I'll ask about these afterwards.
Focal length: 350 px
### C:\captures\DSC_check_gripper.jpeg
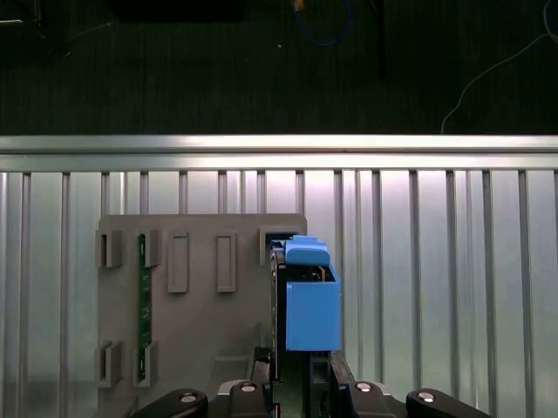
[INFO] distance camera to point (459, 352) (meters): 0.356
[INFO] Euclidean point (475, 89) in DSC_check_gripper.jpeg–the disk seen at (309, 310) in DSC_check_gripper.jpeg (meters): 1.359
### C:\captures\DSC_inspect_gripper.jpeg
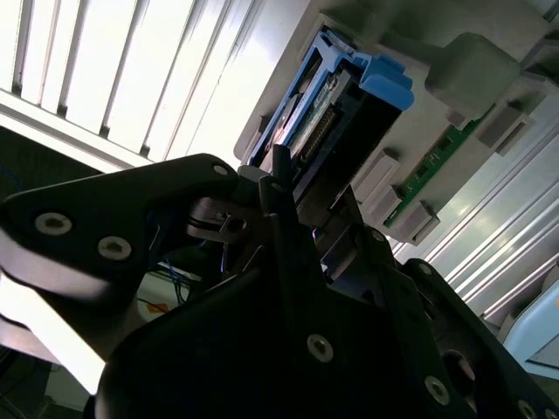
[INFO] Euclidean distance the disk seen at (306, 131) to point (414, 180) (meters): 0.197
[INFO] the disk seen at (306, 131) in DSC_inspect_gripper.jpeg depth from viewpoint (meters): 0.148
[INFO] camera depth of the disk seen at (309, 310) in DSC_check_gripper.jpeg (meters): 0.117
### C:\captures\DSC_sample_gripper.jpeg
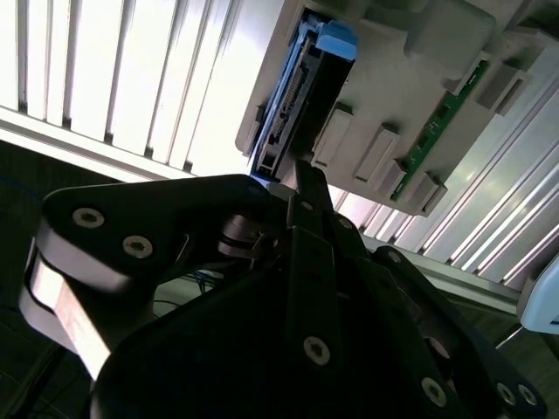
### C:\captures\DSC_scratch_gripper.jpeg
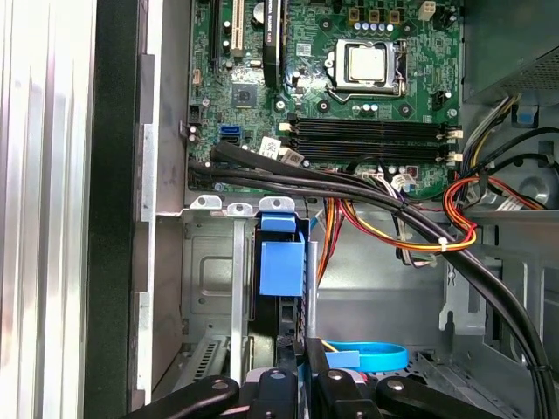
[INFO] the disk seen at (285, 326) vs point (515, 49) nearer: disk seen at (285, 326)
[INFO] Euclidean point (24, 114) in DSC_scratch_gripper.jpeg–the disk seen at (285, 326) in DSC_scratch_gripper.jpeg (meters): 0.318
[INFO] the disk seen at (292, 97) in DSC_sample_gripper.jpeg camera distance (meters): 0.158
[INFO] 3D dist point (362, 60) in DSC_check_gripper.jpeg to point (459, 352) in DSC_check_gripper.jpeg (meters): 1.073
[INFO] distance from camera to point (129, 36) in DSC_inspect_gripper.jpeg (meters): 0.278
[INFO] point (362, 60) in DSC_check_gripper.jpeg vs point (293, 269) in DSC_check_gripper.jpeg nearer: point (293, 269) in DSC_check_gripper.jpeg
